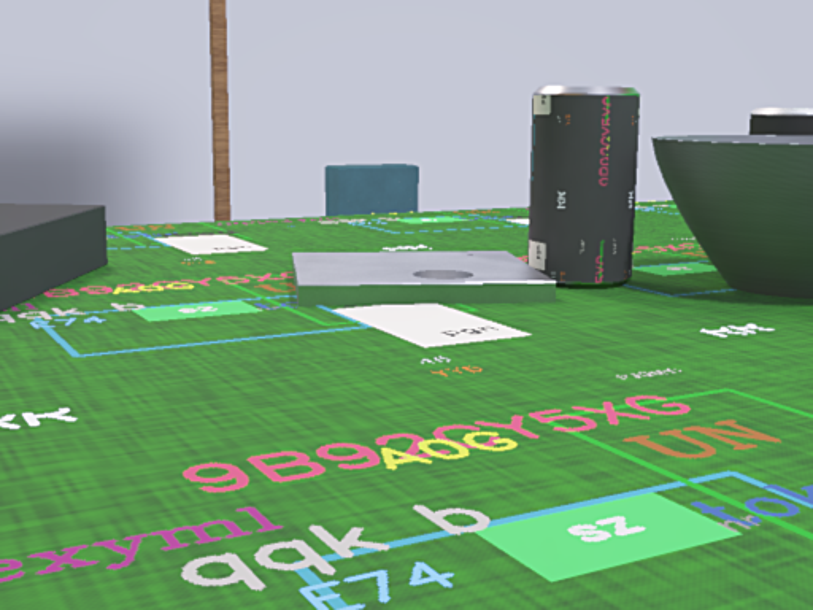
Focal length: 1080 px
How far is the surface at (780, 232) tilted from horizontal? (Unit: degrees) 58
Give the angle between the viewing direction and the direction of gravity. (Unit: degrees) 79
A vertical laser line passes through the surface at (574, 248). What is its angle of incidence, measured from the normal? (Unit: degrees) 90
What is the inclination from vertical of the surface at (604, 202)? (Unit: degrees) 0
